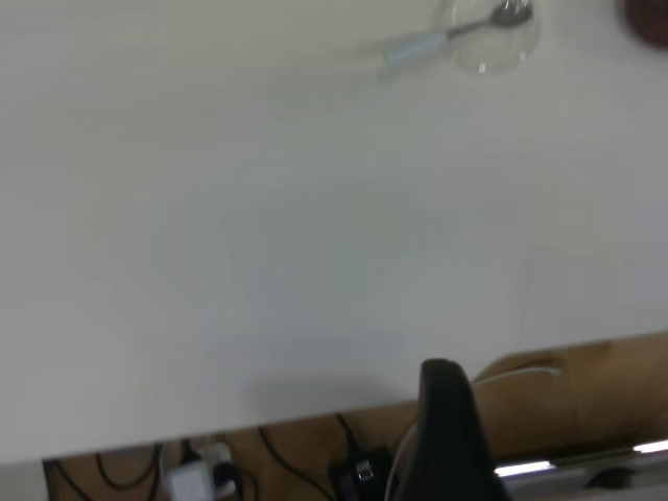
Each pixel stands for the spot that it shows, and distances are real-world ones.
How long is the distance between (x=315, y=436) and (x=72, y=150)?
86.9cm

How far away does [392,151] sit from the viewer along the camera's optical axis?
0.541 metres

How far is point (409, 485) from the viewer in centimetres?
8.6

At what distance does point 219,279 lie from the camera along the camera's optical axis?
1.747 feet

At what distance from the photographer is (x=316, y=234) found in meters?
0.534

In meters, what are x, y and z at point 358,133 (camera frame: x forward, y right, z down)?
(0.545, 0.015, -0.107)

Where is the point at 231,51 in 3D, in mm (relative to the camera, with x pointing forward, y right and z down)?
(560, -96, -180)

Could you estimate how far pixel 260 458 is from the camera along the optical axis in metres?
1.278

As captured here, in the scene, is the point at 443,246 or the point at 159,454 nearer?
the point at 443,246

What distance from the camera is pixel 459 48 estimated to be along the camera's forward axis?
55.0 centimetres

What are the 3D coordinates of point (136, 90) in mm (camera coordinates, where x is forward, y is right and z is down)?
(559, -178, -146)

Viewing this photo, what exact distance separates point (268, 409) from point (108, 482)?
3.142 ft

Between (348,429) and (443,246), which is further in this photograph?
(348,429)

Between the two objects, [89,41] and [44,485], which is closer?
[89,41]

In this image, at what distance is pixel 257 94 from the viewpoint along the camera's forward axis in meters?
0.554

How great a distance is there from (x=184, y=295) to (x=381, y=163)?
0.653 ft

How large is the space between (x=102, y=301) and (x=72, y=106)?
0.172 metres

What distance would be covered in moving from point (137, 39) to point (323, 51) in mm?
164

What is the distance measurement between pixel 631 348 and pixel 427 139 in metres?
0.912

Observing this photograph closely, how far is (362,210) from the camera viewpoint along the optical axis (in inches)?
21.08

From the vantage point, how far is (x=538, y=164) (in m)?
0.534
